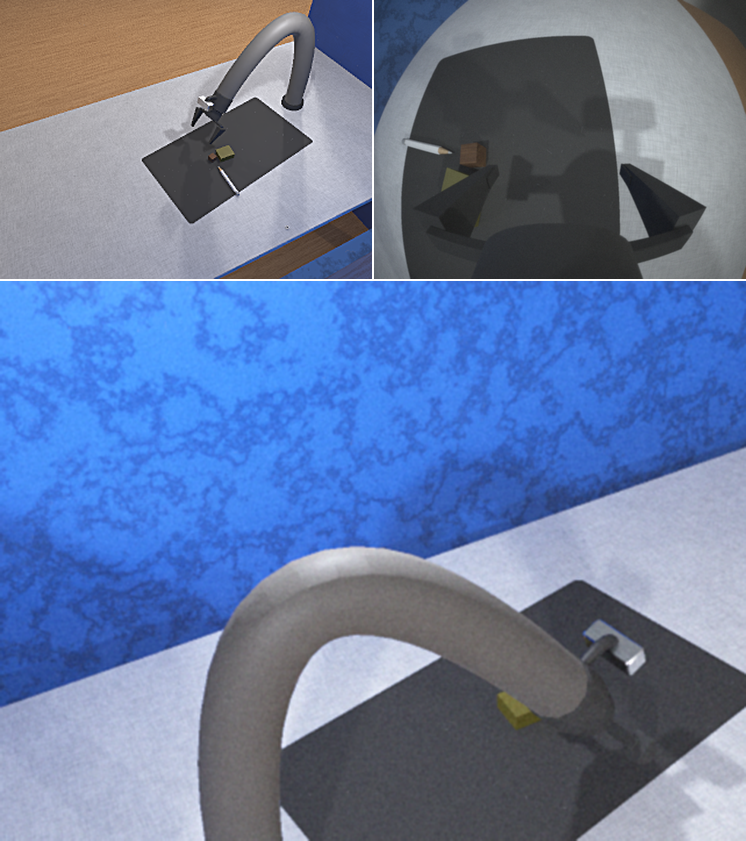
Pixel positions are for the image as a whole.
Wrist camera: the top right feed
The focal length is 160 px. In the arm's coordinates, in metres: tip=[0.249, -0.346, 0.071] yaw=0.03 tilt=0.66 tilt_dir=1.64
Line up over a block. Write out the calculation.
Block: at (473, 155)
Going straight down, the gripper lands at: (560, 175)
Error right in the picture: about -0.090 m
Error up in the picture: about 0.016 m
Picture right, in the arm's axes = (cos(yaw), sin(yaw)) = (cos(0.03), sin(0.03)) = (1.000, 0.030)
Picture up, in the arm's axes = (-sin(yaw), cos(yaw)) = (-0.030, 1.000)
Move = error right * picture right + error up * picture up = -0.090 * (1.000, 0.030) + 0.016 * (-0.030, 1.000) = (-0.090, 0.013) m
Target = tip + move = (0.249, -0.346) + (-0.090, 0.013) = (0.159, -0.333) m
Distance to move = sqrt((-0.090)^2 + 0.013^2) = 0.091 m
Lined up before the move (within 0.02 m)? 0.091 >= 0.02, so no
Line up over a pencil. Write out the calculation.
Pencil: at (425, 147)
Going straight down, the gripper lands at: (560, 175)
Error right in the picture: about -0.188 m
Error up in the picture: about 0.029 m
Picture right, in the arm's axes = (cos(yaw), sin(yaw)) = (cos(0.03), sin(0.03)) = (1.000, 0.030)
Picture up, in the arm's axes = (-sin(yaw), cos(yaw)) = (-0.030, 1.000)
Move = error right * picture right + error up * picture up = -0.188 * (1.000, 0.030) + 0.029 * (-0.030, 1.000) = (-0.189, 0.023) m
Target = tip + move = (0.249, -0.346) + (-0.189, 0.023) = (0.060, -0.323) m
Distance to move = sqrt((-0.189)^2 + 0.023^2) = 0.190 m
Lined up before the move (within 0.02 m)? 0.190 >= 0.02, so no
